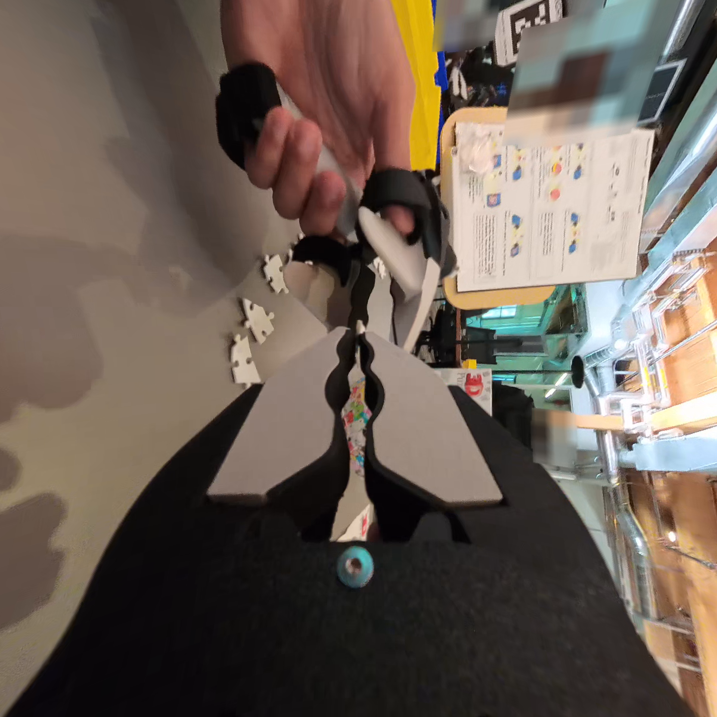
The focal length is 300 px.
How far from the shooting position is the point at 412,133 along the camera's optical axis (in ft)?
1.50

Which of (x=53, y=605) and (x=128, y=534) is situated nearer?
(x=128, y=534)

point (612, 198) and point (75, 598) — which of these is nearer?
point (75, 598)

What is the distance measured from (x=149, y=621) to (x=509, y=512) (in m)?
0.06

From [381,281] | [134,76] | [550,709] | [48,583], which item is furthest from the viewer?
[381,281]

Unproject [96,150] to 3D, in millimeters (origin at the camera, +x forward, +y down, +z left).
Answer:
(148, -103, 129)

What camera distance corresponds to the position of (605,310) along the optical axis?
4.85 metres

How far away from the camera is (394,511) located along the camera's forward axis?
0.07 m

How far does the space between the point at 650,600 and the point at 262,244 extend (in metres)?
6.11

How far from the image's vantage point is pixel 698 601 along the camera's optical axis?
3.27 meters

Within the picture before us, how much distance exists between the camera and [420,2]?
0.47m

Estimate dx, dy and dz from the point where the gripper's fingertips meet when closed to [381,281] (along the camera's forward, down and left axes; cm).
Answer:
(41.7, -13.3, -4.3)

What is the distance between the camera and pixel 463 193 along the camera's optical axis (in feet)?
1.77

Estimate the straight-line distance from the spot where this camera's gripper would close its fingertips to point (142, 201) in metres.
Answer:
0.14

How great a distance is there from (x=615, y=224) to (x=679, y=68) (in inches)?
206.91

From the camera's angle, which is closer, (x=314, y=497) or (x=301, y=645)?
(x=301, y=645)

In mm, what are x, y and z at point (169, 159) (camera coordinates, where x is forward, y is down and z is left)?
(183, -121, 115)

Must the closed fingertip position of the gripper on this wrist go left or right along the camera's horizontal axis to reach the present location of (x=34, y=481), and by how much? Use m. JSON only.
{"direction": "left", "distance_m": 0.136}

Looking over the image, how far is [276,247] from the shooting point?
0.28 meters

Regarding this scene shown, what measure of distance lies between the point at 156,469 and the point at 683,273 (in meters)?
5.62

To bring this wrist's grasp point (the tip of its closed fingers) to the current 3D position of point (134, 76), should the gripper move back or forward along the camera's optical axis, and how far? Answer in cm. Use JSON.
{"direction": "forward", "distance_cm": 2.2}

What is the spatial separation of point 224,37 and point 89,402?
0.629 feet

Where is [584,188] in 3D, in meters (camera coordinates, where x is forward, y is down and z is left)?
(0.578, -0.327, -0.435)

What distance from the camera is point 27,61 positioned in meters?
0.13

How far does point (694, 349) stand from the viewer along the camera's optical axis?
3.94 meters

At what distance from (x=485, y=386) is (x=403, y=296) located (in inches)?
20.39

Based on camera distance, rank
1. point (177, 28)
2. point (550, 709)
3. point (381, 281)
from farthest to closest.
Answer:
point (381, 281), point (177, 28), point (550, 709)
